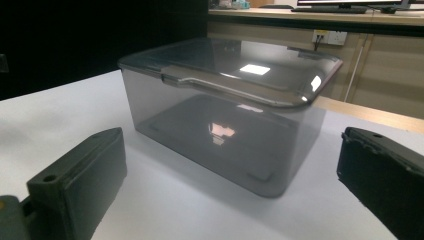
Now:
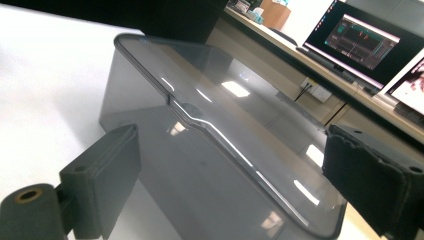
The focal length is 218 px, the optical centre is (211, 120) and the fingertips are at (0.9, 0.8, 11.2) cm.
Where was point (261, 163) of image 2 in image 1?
[233, 84]
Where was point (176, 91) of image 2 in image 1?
[166, 71]
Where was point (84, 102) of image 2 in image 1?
[120, 122]
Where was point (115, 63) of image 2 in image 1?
[125, 80]
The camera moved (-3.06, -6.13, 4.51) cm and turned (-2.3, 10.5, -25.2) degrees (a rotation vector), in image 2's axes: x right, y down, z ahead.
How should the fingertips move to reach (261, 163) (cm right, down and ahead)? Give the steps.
Same point in image 1: (233, 84)
Lens distortion: small
With the camera's turn undone = (233, 84) rotated by (2.3, -10.5, 25.2) degrees = (209, 80)
Disparity in y = 80 − 163 = -83 px
Pixels from centre = 80 − 120 = -40 px
Depth = (focal length × move down − pixels from centre × move ahead) / disparity = (218 × (-6.13) − (-40) × 4.51) / (-83) = (-1336.34 − (-180.4)) / (-83) = -1155.94 / (-83) = 13.9 cm
Right of the camera = (x − centre x) × depth / focal length = (261 − 211) × 13.9 / 218 = 3.2 cm
Down from the camera = (y − centre y) × depth / focal length = (163 − 120) × 13.9 / 218 = 2.7 cm
From the fingertips = (right, down, depth) − fingertips = (3.2, 2.7, 13.9) − (0.9, 0.8, 11.2) = (2.3, 1.9, 2.7) cm
Is that point where the fingertips would close? no
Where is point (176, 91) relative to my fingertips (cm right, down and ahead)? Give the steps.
Same point in image 1: (166, 71)
Lens distortion: small
With the camera's turn undone = (166, 71) rotated by (2.3, -10.5, 25.2) degrees = (152, 35)
Disparity in y = 35 − 91 = -56 px
Pixels from centre = 35 − 120 = -85 px
Depth = (focal length × move down − pixels from centre × move ahead) / disparity = (218 × (-6.13) − (-85) × 4.51) / (-56) = (-1336.34 − (-383.35)) / (-56) = -952.99 / (-56) = 17.0 cm
Right of the camera = (x − centre x) × depth / focal length = (176 − 211) × 17.0 / 218 = -2.7 cm
Down from the camera = (y − centre y) × depth / focal length = (91 − 120) × 17.0 / 218 = -2.3 cm
From the fingertips = (right, down, depth) − fingertips = (-2.7, -2.3, 17.0) − (0.9, 0.8, 11.2) = (-3.6, -3.1, 5.8) cm
Is that point where the fingertips would close? no
